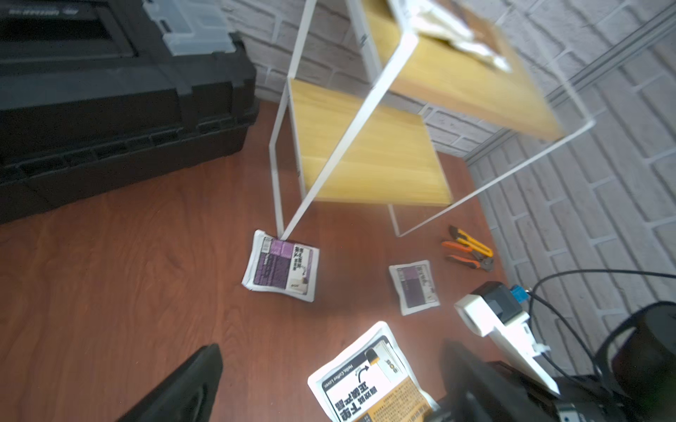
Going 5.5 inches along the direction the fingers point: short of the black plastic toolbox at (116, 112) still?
yep
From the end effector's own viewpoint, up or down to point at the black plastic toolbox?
up
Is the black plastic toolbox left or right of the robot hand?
left
